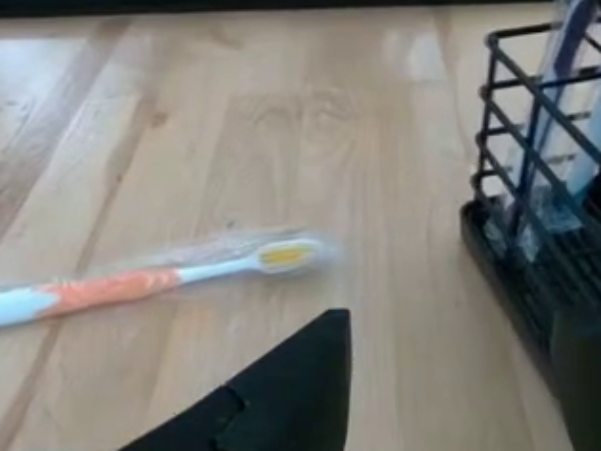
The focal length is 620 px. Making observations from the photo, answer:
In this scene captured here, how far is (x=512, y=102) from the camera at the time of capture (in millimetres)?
370

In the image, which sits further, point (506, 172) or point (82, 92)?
point (82, 92)

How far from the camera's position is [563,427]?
0.691ft

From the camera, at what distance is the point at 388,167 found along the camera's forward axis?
0.333m

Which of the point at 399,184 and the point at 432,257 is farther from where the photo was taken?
the point at 399,184

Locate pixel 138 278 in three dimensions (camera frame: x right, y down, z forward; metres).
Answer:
(-0.070, 0.023, 0.285)

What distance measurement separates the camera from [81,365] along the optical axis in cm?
25.9

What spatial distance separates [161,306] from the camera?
278mm

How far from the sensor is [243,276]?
0.286 metres

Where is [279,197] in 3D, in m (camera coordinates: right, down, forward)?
(-0.009, -0.014, 0.323)

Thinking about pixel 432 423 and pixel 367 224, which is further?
pixel 367 224

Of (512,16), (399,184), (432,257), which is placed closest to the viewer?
(432,257)

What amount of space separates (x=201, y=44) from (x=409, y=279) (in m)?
0.274

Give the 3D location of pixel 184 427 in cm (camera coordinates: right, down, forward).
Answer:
(-1.2, 2.1, 6.6)

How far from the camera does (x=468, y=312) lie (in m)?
0.254

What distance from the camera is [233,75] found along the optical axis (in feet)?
1.387

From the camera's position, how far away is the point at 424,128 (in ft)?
1.172

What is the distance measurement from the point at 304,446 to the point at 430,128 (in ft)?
1.005

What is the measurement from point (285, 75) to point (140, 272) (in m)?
0.188

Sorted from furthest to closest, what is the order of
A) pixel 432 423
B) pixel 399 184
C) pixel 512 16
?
pixel 512 16 → pixel 399 184 → pixel 432 423

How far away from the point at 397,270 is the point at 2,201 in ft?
0.694

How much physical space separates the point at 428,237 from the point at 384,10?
0.260 metres

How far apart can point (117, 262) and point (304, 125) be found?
0.137 metres
